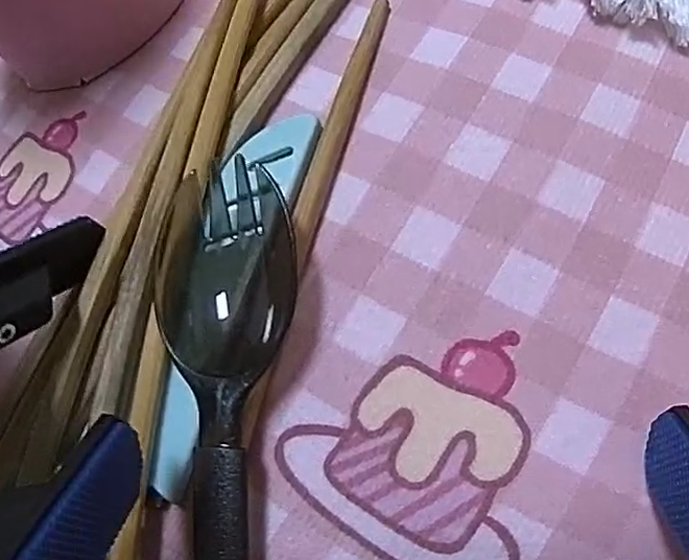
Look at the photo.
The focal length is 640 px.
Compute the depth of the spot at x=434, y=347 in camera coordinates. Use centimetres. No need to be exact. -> 14 cm.
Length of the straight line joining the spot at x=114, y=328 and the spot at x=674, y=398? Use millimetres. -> 126 mm.
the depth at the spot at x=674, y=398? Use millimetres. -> 117 mm.
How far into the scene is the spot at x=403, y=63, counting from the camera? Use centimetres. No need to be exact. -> 16 cm.
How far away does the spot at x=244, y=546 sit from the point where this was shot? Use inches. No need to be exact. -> 5 in.
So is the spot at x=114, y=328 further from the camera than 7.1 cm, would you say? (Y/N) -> Y.
